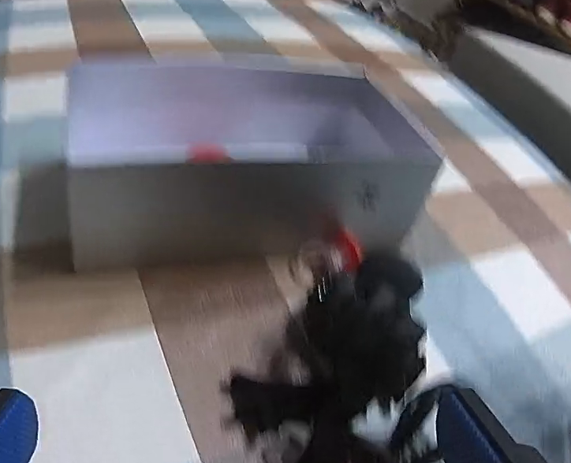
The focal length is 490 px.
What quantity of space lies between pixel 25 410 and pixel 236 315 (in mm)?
126

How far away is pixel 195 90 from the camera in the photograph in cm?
26.4

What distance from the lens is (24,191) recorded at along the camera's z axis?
0.239 meters

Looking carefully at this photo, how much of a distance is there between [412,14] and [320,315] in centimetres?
229.4

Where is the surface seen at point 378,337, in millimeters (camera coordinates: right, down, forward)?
(34, 38, 170)

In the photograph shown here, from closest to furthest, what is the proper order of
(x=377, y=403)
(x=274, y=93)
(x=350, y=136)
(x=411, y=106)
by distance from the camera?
(x=377, y=403), (x=274, y=93), (x=350, y=136), (x=411, y=106)

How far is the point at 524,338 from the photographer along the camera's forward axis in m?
0.249

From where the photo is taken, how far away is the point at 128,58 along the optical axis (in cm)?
38.3

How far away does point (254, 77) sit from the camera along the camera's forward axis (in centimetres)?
27.2

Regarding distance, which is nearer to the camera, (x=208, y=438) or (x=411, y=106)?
(x=208, y=438)

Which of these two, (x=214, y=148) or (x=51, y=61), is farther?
(x=51, y=61)

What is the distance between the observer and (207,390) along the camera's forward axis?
0.184 metres

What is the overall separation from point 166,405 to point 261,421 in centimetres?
3.7

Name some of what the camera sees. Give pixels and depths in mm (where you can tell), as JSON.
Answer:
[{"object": "open grey box", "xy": [221, 211], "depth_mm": 208}, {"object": "small red tag", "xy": [347, 250]}]

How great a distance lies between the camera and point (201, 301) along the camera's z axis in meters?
0.216

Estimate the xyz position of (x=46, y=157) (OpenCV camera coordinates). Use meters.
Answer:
(-0.142, -0.047, 0.264)

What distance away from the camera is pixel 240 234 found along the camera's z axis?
0.222 meters

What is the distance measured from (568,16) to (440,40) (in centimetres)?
61.1
